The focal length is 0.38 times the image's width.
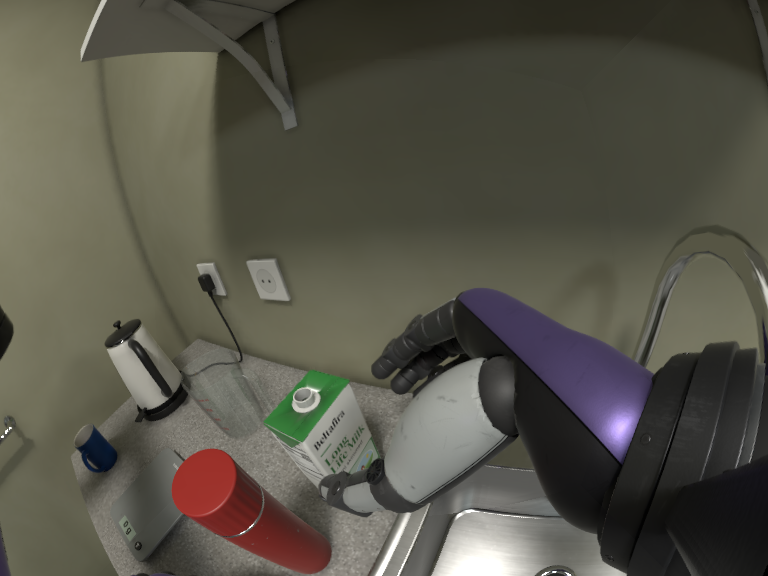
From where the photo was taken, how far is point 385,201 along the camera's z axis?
0.352 meters

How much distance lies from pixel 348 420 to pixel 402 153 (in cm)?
31.0

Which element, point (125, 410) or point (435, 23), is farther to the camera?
point (125, 410)

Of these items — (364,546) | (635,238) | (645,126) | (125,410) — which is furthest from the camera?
(125,410)

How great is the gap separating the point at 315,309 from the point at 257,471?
310mm

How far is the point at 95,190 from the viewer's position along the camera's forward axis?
1.866 ft

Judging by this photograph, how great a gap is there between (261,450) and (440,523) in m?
0.333

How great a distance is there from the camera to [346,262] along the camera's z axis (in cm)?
42.5

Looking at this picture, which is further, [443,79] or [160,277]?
[160,277]

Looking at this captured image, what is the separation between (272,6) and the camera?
23.8 cm

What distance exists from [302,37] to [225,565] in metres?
0.734

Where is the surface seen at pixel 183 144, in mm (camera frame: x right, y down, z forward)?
(-408, -292, 446)

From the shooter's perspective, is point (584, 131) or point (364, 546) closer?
point (584, 131)

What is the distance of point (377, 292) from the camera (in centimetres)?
42.9

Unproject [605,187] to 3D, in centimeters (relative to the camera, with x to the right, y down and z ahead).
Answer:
(23.5, -10.6, 23.4)

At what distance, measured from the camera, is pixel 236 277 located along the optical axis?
56.6cm

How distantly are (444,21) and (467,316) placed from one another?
301 millimetres

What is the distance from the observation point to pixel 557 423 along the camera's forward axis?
77 millimetres

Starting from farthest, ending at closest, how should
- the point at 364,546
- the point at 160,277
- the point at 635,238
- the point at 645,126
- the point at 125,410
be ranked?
1. the point at 160,277
2. the point at 125,410
3. the point at 364,546
4. the point at 635,238
5. the point at 645,126

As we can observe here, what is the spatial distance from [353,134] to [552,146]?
230mm

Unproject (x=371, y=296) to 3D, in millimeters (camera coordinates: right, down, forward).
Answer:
(-19, 13, 438)

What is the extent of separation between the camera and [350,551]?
0.267 m

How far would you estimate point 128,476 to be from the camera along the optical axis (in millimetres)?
359
